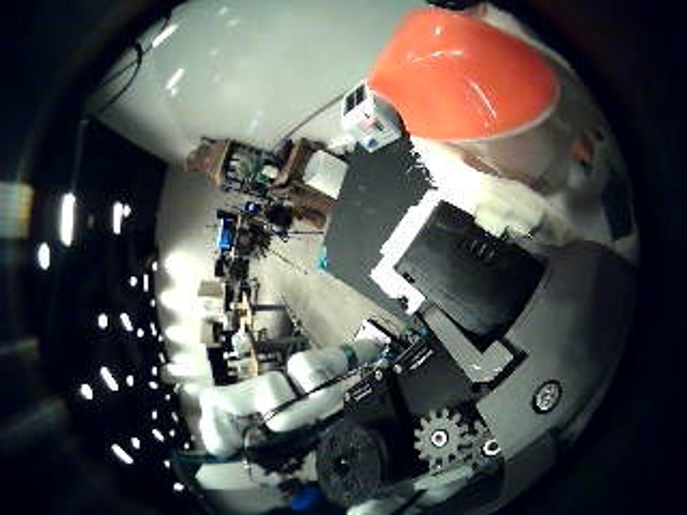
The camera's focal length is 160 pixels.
How far is point (x=340, y=140) from me, looking through this camera?
1) 0.61 metres 2) 2.21 metres 3) 4.21 metres 4) 1.16 metres
4)
How much extra distance from the camera does point (x=293, y=297) have compared with point (x=288, y=398)?
1) 3.91 metres 2) 2.26 metres
2)
Work out how far point (x=194, y=290) is from the camera's viewpoint.
1) 8.35 metres 2) 4.44 metres
2)
